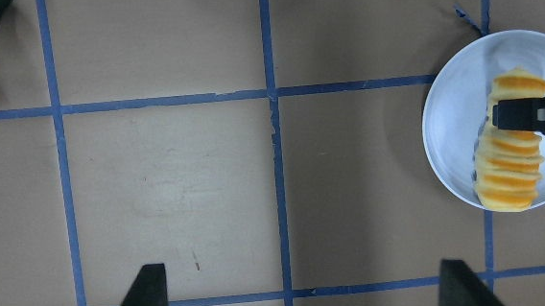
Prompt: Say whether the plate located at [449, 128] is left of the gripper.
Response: No.

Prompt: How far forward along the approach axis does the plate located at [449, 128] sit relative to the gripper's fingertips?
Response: 347 millimeters from the fingertips.

